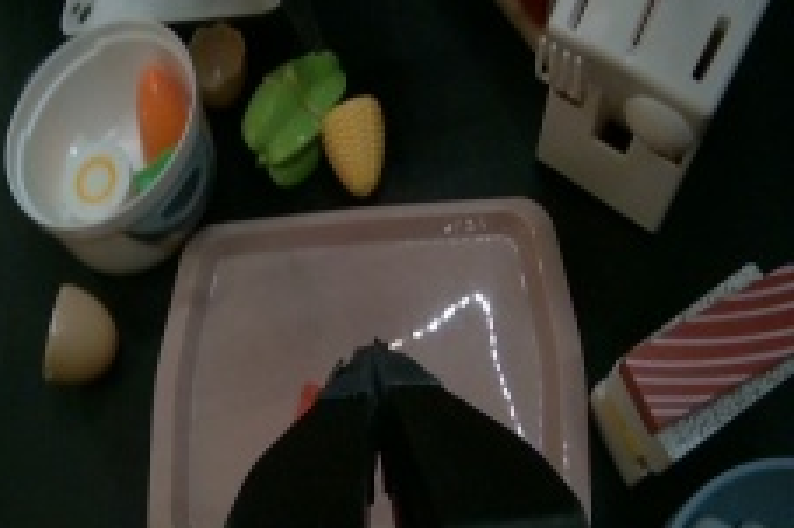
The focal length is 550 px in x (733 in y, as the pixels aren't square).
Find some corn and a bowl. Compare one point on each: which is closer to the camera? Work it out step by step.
Corn: at (355, 145), depth ≈ 31.2 cm
Bowl: at (117, 131), depth ≈ 35.4 cm
Compare the depths: 31.2 < 35.4
Answer: corn
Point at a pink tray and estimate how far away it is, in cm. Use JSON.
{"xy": [253, 333], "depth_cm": 30.6}
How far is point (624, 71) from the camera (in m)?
0.22
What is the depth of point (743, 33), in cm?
20.0
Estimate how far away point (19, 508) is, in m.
0.29
